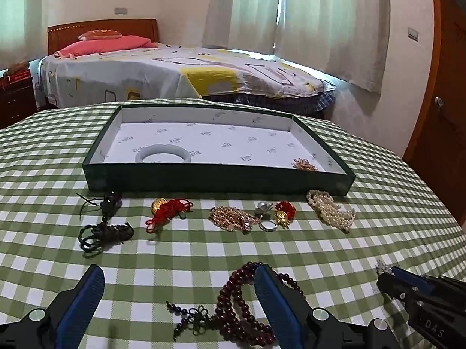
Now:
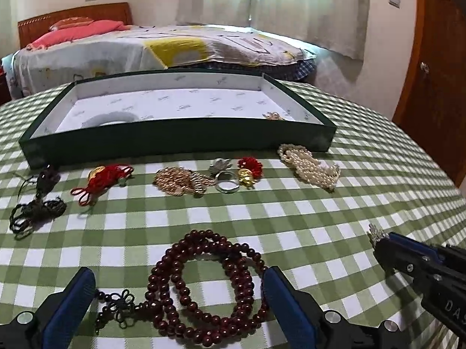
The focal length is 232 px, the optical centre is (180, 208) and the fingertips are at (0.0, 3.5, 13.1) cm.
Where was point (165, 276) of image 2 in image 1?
[228, 295]
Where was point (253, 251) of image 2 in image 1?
[291, 279]
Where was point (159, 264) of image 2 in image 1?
[225, 287]
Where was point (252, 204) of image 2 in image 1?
[287, 241]
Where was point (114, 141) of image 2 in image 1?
[173, 177]
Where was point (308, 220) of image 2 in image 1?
[328, 256]
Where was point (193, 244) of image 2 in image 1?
[249, 272]
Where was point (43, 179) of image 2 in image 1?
[109, 204]
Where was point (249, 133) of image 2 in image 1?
[284, 180]
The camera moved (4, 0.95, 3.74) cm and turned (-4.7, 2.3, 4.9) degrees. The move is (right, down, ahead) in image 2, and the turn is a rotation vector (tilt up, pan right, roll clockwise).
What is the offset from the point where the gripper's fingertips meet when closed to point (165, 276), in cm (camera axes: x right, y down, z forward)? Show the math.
Match in image 1: (228, 295)
Lens distortion: too large to triangulate
Depth by eye: about 11.9 cm
Right of the camera = (x - centre x) * depth / focal length = (165 - 180) * 11.9 / 232 = -0.8 cm
Down from the camera = (y - centre y) * depth / focal length = (276 - 208) * 11.9 / 232 = 3.5 cm
From the fingertips = (right, down, depth) - fingertips = (-0.8, 3.5, 11.9) - (0.0, 3.5, 13.1) = (-0.8, 0.0, -1.2) cm
Is that point where the fingertips would close? yes
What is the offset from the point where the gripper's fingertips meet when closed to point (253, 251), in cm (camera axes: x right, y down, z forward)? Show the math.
Match in image 1: (291, 279)
Lens distortion: too large to triangulate
Depth by eye: about 12.8 cm
Right of the camera: about 4.2 cm
Down from the camera: about 2.5 cm
From the fingertips = (right, down, depth) - fingertips = (4.2, 2.5, 12.8) - (0.0, 3.5, 13.1) = (4.2, -1.0, -0.3) cm
Is that point where the fingertips would close? maybe
